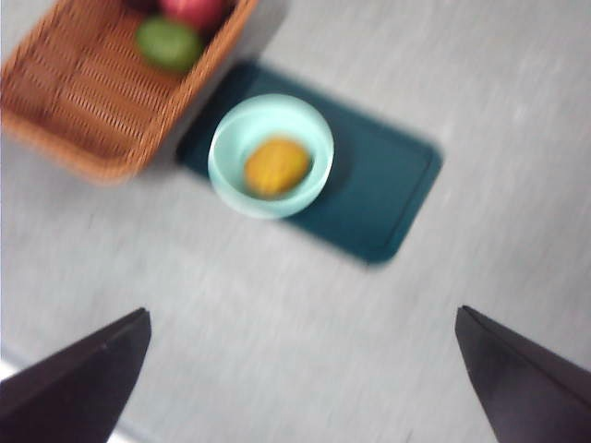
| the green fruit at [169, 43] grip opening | 48mm |
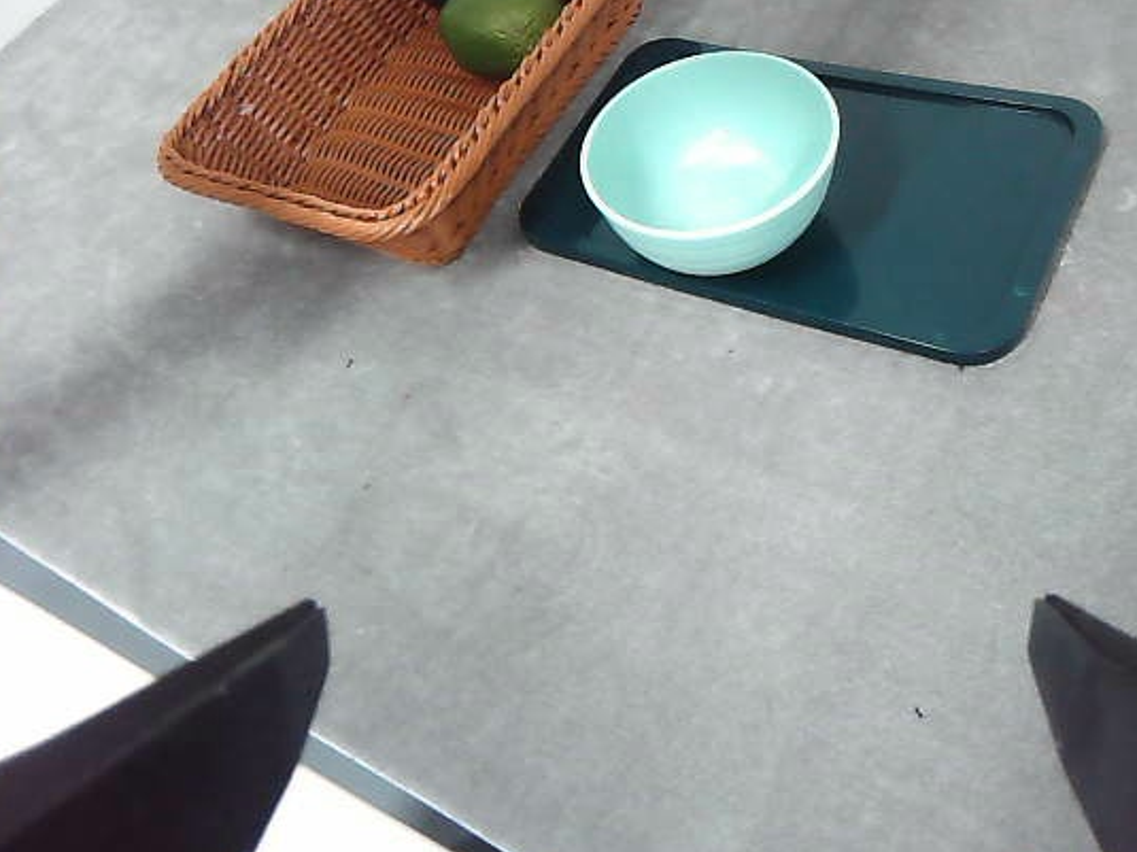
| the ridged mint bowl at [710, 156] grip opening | 120mm |
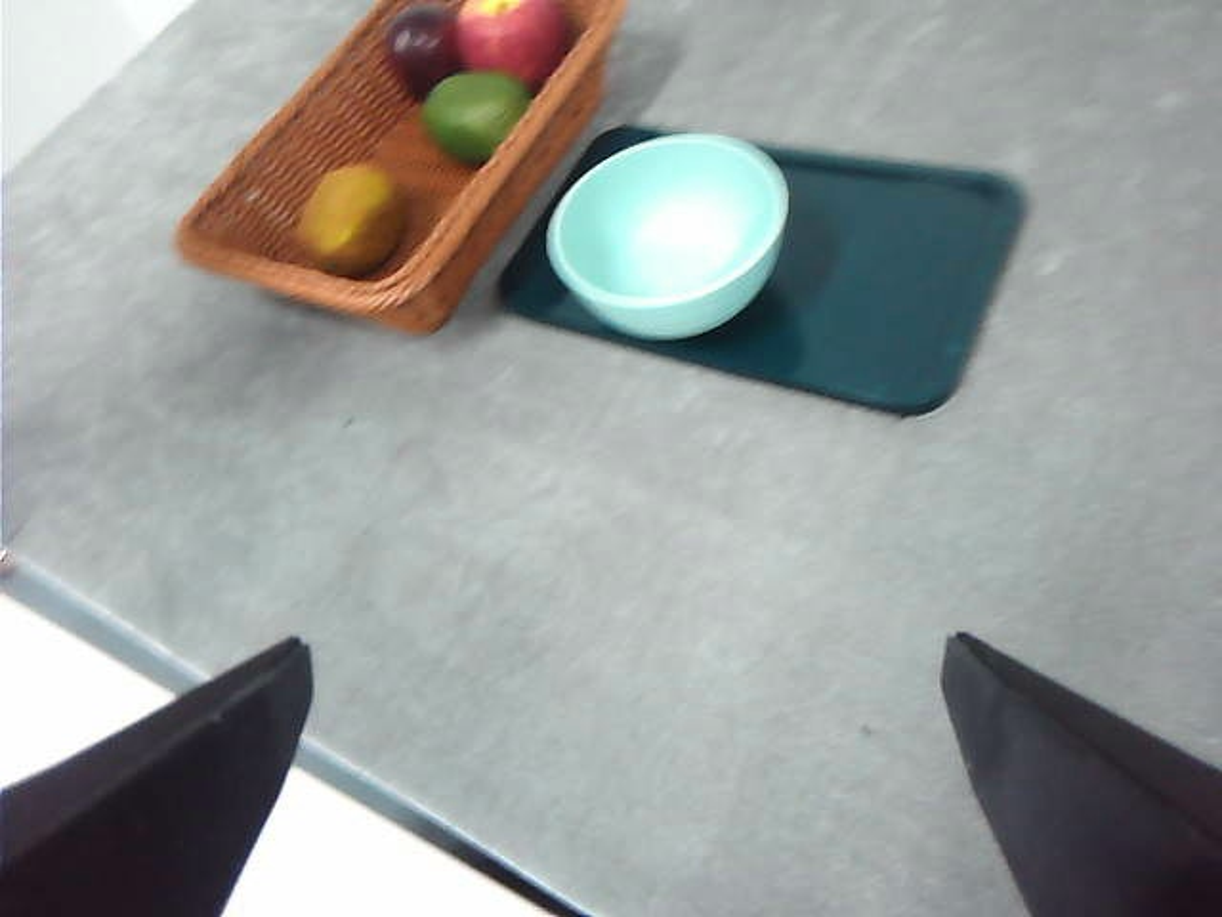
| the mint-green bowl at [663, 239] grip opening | 120mm |
